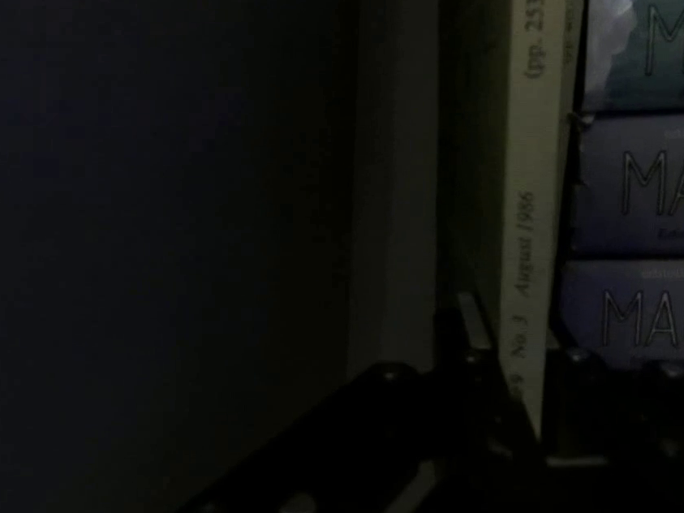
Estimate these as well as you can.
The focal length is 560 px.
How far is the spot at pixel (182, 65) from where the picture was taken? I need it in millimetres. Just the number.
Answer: 132
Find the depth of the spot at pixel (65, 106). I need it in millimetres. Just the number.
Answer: 96
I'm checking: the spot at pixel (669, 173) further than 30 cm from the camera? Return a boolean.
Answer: False
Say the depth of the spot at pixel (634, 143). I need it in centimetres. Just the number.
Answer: 15.9
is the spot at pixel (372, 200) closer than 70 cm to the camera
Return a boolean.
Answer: True
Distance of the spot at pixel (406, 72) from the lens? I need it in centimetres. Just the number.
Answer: 32.6
